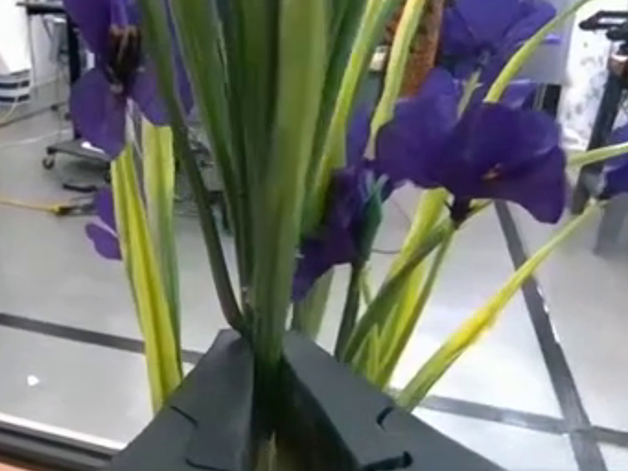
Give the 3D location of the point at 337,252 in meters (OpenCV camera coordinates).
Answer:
(0.004, 0.004, 0.125)

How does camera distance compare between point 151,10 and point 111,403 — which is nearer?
point 151,10

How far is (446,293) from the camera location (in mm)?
2640

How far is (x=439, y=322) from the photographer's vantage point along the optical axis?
240.4cm

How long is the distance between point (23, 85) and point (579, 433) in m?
5.23

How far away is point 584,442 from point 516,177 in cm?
199.0

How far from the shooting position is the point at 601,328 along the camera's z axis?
2497 millimetres

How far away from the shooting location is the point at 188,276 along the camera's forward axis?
2588 mm

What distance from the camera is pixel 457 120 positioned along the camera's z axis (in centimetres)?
11.4

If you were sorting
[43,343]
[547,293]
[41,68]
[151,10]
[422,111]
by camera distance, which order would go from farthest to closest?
[41,68], [547,293], [43,343], [422,111], [151,10]

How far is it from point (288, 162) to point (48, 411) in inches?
71.69

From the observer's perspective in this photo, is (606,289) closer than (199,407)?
No

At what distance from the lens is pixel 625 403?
2.06 meters

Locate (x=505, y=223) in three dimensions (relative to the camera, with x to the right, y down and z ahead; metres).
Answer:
(1.024, -0.062, 3.474)

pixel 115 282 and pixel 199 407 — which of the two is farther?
pixel 115 282

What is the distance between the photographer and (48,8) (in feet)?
10.79

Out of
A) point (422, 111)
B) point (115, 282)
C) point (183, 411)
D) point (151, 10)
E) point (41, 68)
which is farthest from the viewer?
point (41, 68)

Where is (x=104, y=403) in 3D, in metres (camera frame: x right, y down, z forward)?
(-0.634, 0.511, 1.720)

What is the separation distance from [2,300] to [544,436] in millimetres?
1936

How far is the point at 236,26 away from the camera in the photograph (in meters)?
0.09

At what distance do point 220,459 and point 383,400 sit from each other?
0.083 feet

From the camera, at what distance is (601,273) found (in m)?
2.97

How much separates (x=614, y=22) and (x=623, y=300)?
163.1cm
